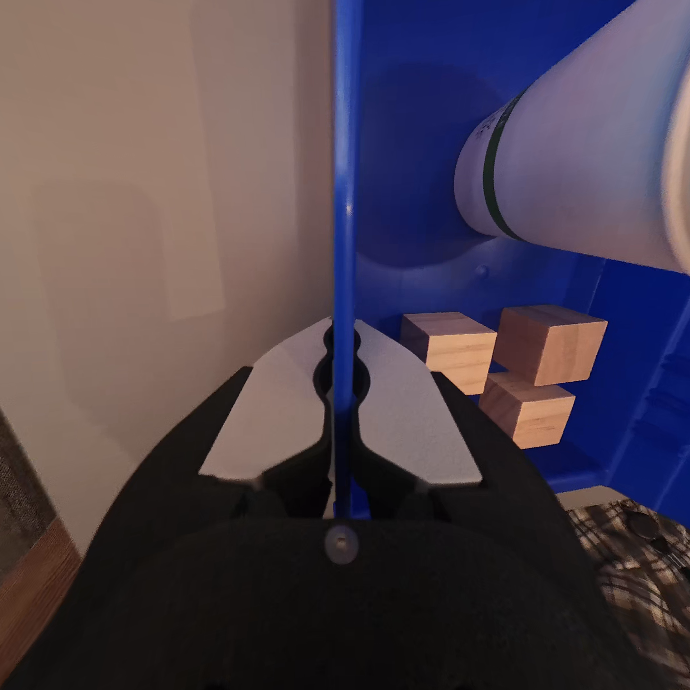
Find the depth of the blue bin near (345, 187). 6.8 centimeters
How much extra distance from the camera does the surface at (616, 358) have compared with the surface at (463, 158)? 4.6 centimeters
From this vantage point, how far off is the surface at (28, 403)? 16.4 centimeters
Estimate the distance that separates the surface at (50, 213) and the blue bin near (345, 187). 15.2 centimeters
What is the depth value of the surface at (473, 158)? 13.4 centimeters
